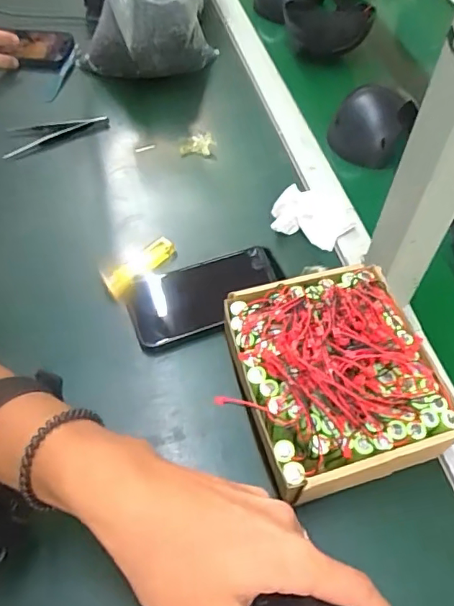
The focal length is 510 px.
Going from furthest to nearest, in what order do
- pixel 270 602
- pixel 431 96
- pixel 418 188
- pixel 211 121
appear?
pixel 211 121 → pixel 418 188 → pixel 431 96 → pixel 270 602

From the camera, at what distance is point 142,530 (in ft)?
0.846

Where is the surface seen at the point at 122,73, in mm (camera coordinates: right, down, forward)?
(-136, -308, 680)

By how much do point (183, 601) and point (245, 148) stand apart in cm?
50.1

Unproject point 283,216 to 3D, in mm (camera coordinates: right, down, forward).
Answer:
(60, -90, 519)

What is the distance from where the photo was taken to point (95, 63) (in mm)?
692

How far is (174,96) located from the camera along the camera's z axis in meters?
0.680

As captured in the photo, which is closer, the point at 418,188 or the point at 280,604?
the point at 280,604

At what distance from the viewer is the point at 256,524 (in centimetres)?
27.2

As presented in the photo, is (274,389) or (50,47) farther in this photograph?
(50,47)

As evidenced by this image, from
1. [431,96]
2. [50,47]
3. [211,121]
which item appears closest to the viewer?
[431,96]

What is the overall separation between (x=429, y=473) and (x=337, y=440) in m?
0.095

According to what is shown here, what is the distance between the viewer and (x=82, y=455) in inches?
11.16

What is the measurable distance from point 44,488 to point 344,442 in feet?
0.623

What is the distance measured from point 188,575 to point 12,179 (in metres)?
0.485

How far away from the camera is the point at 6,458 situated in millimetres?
314

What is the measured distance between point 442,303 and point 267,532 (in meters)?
0.369

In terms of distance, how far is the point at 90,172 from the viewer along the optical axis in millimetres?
585

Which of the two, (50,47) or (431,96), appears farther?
(50,47)

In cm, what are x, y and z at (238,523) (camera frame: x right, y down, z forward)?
(0.7, 11.1, 26.8)

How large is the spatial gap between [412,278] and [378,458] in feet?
0.573

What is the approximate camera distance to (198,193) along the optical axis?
1.911 ft

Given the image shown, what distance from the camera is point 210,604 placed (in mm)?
245
